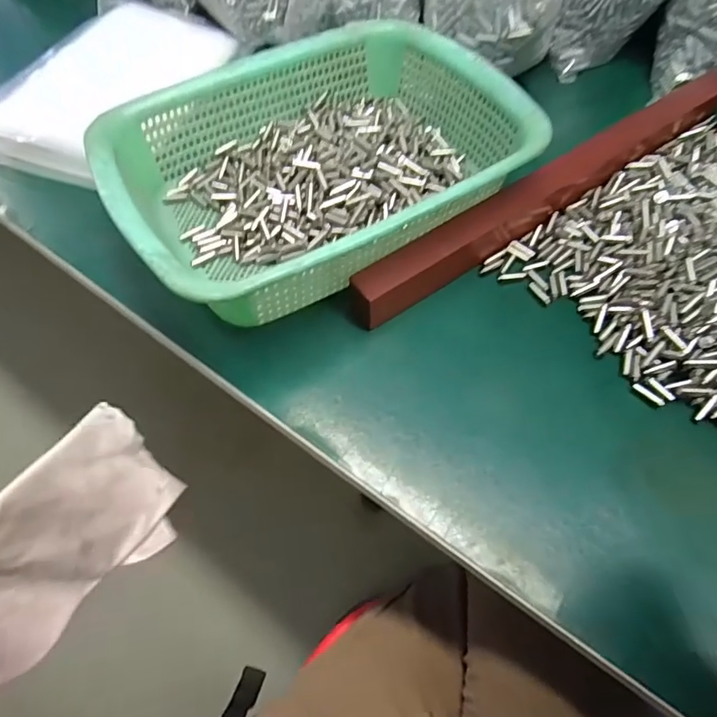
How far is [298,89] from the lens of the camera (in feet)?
1.430

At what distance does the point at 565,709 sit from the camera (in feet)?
1.061

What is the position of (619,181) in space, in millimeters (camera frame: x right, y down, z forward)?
(215, -146, 410)

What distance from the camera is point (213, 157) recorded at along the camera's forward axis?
432 mm

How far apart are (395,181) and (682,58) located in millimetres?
318

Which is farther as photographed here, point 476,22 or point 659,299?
point 476,22

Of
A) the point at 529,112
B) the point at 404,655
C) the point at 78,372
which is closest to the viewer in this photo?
the point at 529,112

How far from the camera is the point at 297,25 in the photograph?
19.00 inches

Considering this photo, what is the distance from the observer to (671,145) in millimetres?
429

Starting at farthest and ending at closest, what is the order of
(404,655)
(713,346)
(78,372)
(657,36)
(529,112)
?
1. (78,372)
2. (657,36)
3. (404,655)
4. (529,112)
5. (713,346)

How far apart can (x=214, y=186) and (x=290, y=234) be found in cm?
9.6

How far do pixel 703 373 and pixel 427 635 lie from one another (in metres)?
0.282

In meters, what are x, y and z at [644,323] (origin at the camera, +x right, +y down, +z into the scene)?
(0.193, -0.024, 0.338)

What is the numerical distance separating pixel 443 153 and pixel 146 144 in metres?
0.237

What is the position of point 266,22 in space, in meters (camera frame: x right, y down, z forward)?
(-0.094, -0.348, 0.516)

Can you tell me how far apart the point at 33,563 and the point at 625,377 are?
37.4 centimetres

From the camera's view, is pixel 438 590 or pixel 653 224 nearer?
pixel 653 224

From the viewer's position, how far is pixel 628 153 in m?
0.422

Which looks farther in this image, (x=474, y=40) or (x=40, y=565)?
(x=474, y=40)

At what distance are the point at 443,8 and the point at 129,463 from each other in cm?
45.5

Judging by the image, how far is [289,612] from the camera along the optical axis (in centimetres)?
103.7

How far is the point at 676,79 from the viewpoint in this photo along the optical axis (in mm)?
462

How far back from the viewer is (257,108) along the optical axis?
431 millimetres
